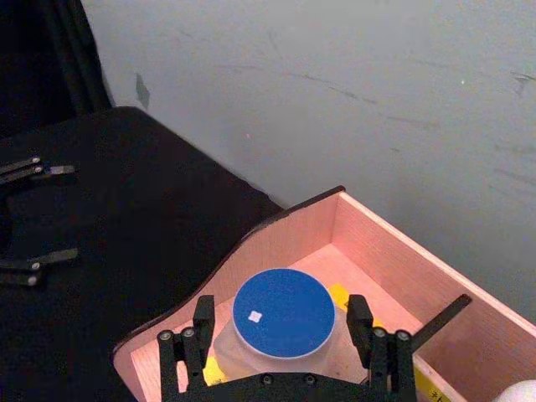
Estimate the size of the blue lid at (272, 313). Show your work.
Actual span: about 4.4 cm
Endpoints: (233, 313), (335, 313)
Span in pixels = 335 - 233 = 102 px
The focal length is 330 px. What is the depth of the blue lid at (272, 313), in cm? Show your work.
Distance from the camera = focal length * actual span / span in pixels = 330 * 4.4 / 102 = 14.2 cm
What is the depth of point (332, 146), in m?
0.336
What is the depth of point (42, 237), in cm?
41.0
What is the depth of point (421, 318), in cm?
22.1
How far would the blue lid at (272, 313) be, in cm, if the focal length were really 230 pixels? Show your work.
Distance from the camera = focal length * actual span / span in pixels = 230 * 4.4 / 102 = 9.9 cm
